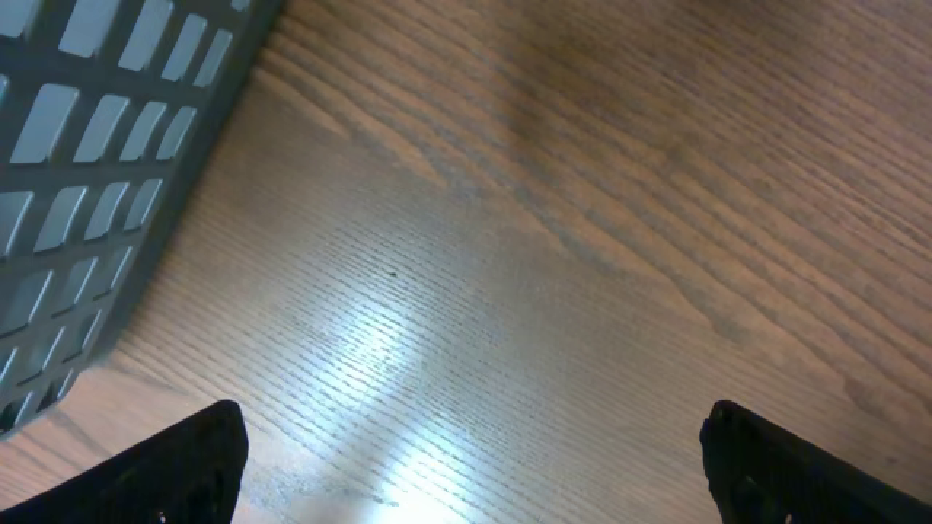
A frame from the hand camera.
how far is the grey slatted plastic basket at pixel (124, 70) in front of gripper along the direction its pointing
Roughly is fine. 9 cm
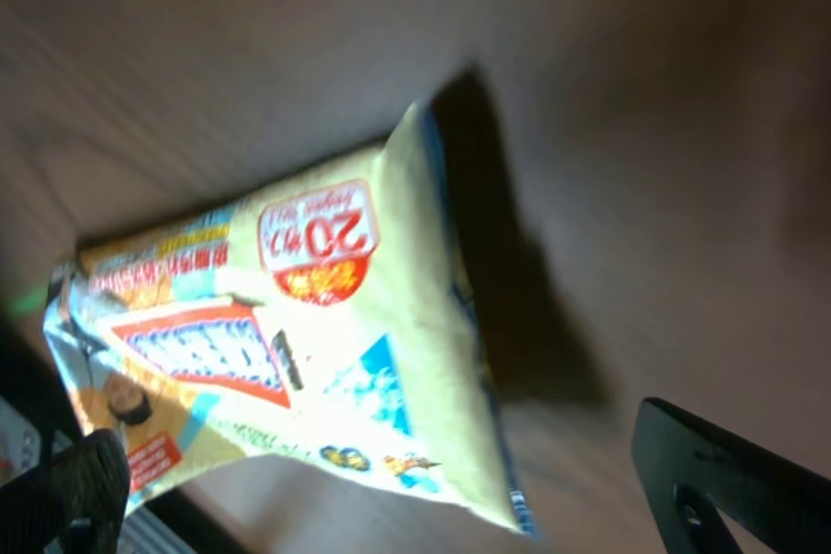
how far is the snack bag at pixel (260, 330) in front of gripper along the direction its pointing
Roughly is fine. 8 cm
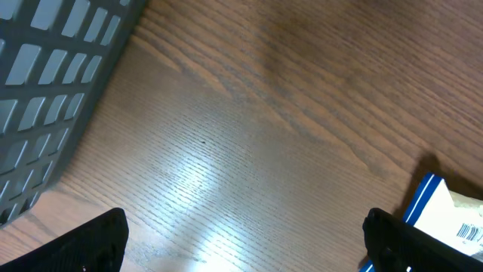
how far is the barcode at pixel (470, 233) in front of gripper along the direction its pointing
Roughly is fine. 11 cm
